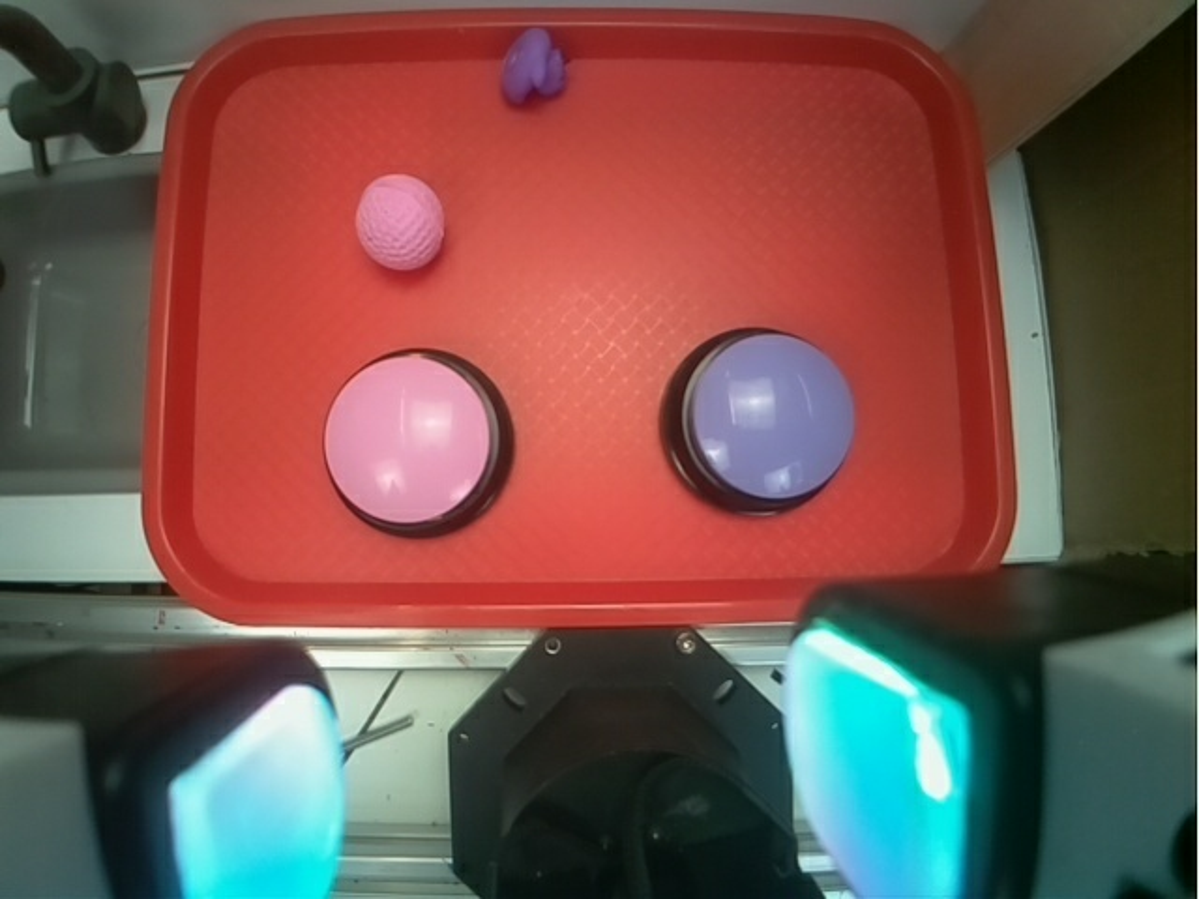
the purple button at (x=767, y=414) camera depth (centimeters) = 27.0
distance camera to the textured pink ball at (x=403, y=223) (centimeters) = 27.9
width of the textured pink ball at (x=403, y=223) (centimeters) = 4.2
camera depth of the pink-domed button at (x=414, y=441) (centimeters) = 26.6
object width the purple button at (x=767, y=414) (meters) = 0.077
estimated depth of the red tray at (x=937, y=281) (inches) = 12.1
